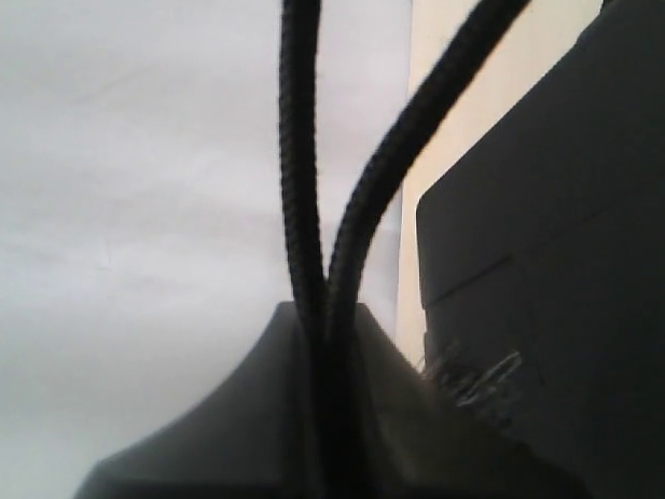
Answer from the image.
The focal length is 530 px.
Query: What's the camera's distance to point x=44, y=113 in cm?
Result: 45
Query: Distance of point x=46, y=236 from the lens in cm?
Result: 43
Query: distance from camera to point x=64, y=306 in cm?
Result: 43
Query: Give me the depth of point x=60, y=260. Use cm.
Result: 43
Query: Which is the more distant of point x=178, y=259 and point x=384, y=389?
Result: point x=178, y=259
